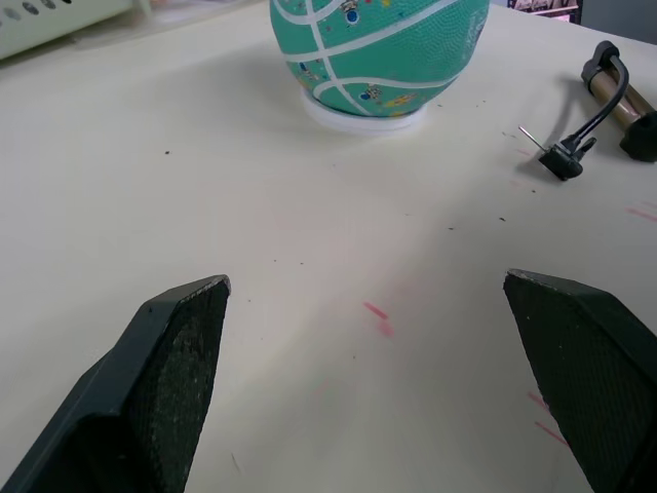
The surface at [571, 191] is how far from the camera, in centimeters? roughly 30.0 cm
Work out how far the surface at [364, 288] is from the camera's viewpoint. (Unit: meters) roughly 0.214 m
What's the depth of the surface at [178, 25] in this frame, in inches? roughly 19.5 in
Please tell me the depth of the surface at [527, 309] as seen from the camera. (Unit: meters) roughly 0.093 m
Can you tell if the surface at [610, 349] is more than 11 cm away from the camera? no
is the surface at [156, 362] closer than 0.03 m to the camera no
